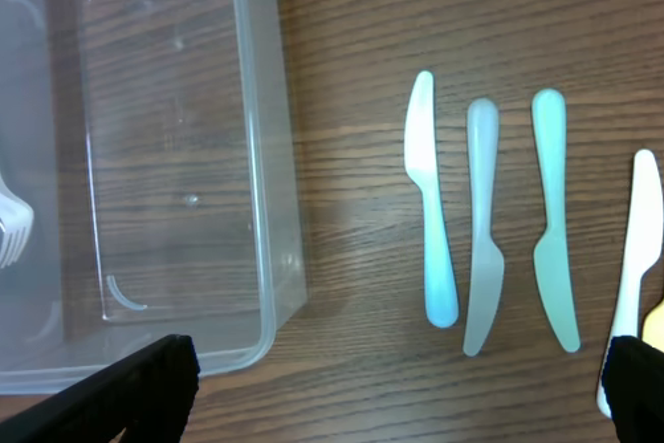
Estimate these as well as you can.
Q: How far is the white plastic utensil at (487, 257) displaced sideways from the gripper fingers, in centimeters? Number only. Positive means right.
A: 6.2
Q: how far in front of the tool tip is the container at (130, 76), along the approach
Give it in centimeters. Number only.
A: 26.7
Q: Please say whether the container at (130, 76) lies to the right of the robot's hand. Answer yes or no.
A: No.
Q: If we only count the gripper's forward direction, how far is the pale green knife at (549, 102) from the fingertips, in centimeters? Number only.
A: 22.3
Q: Must the end effector translate rightward to align with the pale green knife at (549, 102)? Answer yes or no.
A: Yes.
Q: In the wrist cam view, is the pale green knife at (549, 102) up or down from where the gripper points, and by how much, in centimeters? Number only. Count up as positive.
A: 1.1
